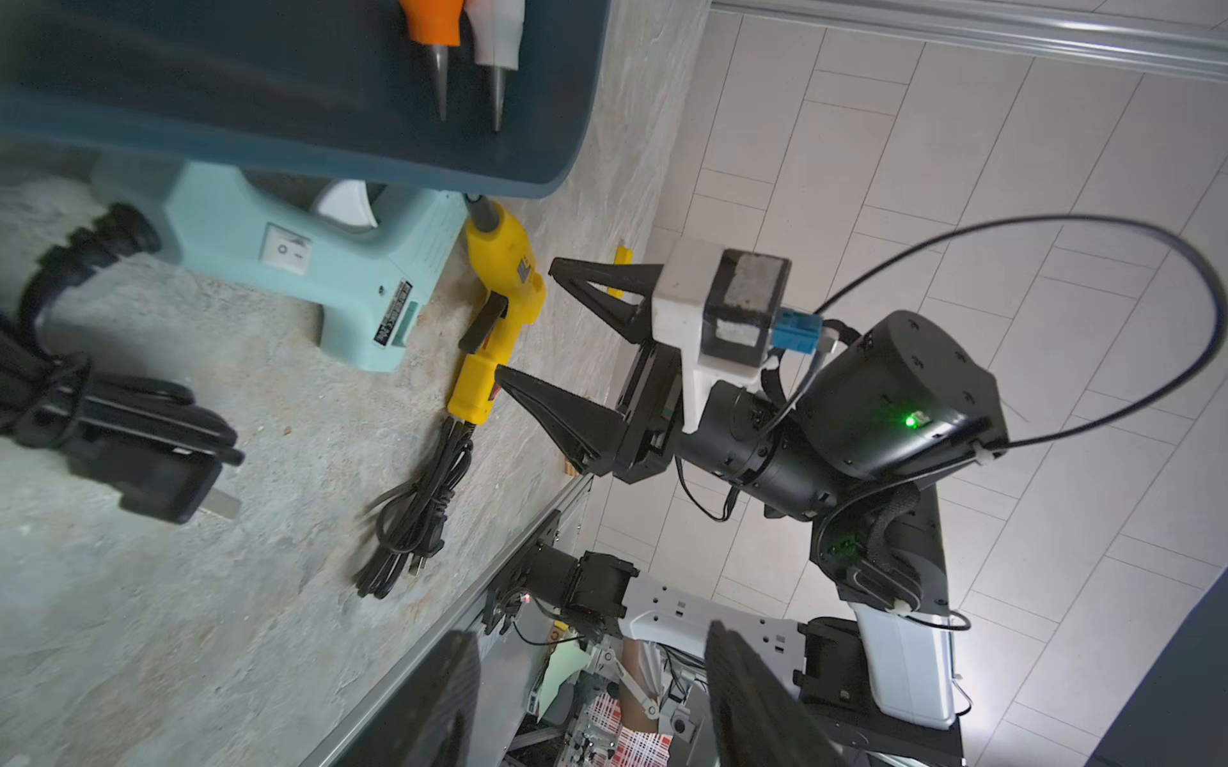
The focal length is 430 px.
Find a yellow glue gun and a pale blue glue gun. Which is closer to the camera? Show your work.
Yellow glue gun: at (501, 248), depth ≈ 23.7 cm
Pale blue glue gun: at (355, 257), depth ≈ 15.4 cm
Compare the depths: 15.4 < 23.7
Closer to the camera: pale blue glue gun
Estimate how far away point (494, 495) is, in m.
0.411
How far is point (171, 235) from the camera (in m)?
0.104
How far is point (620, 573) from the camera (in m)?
0.526
